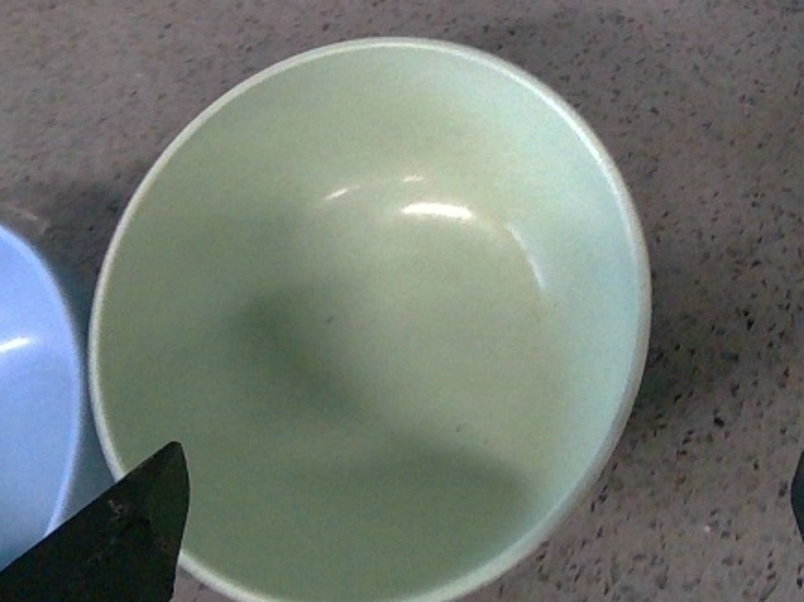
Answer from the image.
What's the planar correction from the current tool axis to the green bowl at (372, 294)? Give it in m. Left 0.020 meters and down 0.040 meters.
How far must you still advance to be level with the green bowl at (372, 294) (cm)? 11.6 centimeters.
